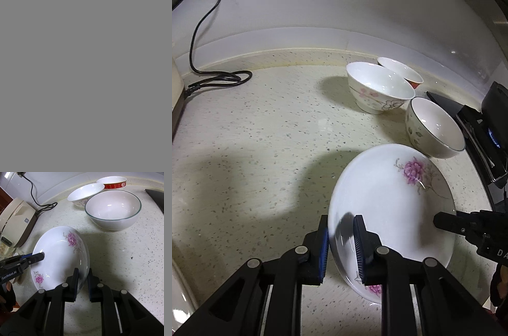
distance camera the spot at (x=392, y=258)
(Unit: cm) Digits only.
Answer:
7
How far does the plate @ (x=391, y=206) lie from the point of view of this shot in cm? Digits only.
Answer:
16
What's the depth to the bench @ (x=253, y=154) in cm? Digits only.
Answer:
16
Of the spot at (x=314, y=243) and the spot at (x=343, y=199), which one is farther from the camera?
Answer:
spot at (x=343, y=199)
Where along the depth axis is the spot at (x=392, y=298), counting from the camera in cm? Digits only.
Answer:
4
Estimate how far from the lens the spot at (x=210, y=180) is. (Unit: cm) Digits only.
Answer:
13
Depth of the spot at (x=419, y=167) from the viewer in cm? Digits only.
Answer:
17
